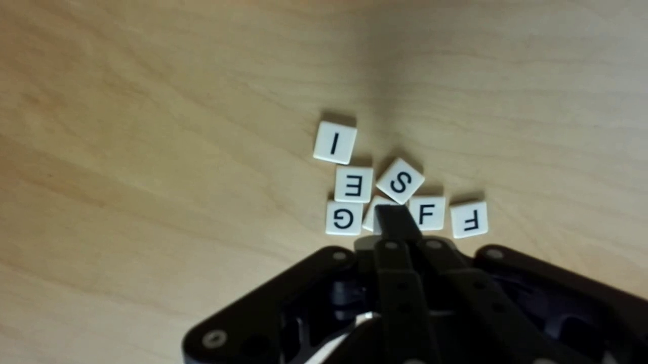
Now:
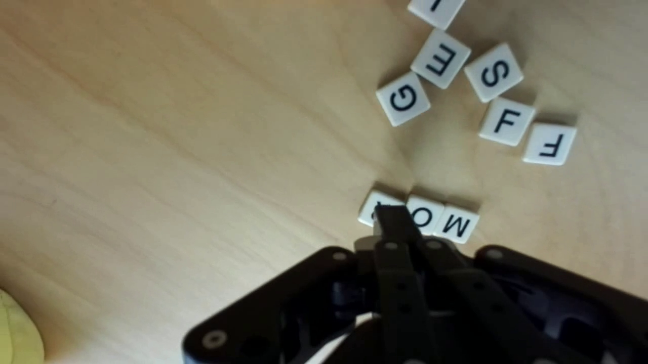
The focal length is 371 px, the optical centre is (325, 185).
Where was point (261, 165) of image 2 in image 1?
hidden
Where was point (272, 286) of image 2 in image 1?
on the gripper
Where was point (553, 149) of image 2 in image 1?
[474, 223]
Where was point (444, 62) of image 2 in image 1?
[358, 187]
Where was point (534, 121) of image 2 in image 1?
[449, 206]
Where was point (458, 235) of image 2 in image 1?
hidden
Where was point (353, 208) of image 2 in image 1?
hidden
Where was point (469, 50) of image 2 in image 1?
[373, 172]
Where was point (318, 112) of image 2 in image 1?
[272, 250]
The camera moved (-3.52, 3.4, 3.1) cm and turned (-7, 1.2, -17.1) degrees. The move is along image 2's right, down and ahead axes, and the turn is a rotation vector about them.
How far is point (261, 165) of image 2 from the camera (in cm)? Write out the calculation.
Match in image 1: hidden, so can't triangulate
Depth ~ 18.4 cm
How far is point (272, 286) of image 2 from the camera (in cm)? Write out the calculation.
Match in image 1: it moves with the camera, so can't triangulate
Depth ~ 10.5 cm
